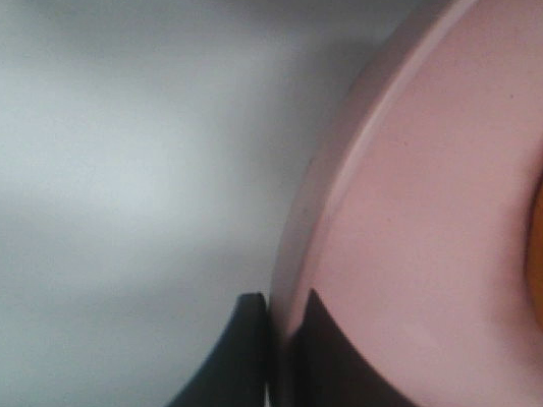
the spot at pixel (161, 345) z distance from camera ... 8in
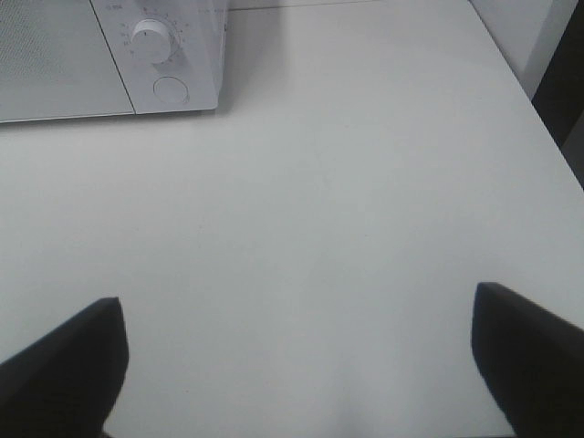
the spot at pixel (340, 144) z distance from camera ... 19in
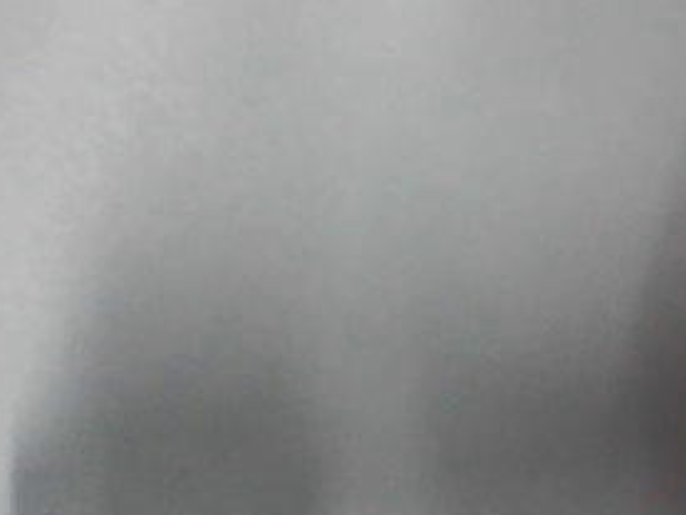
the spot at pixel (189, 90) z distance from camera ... 5in
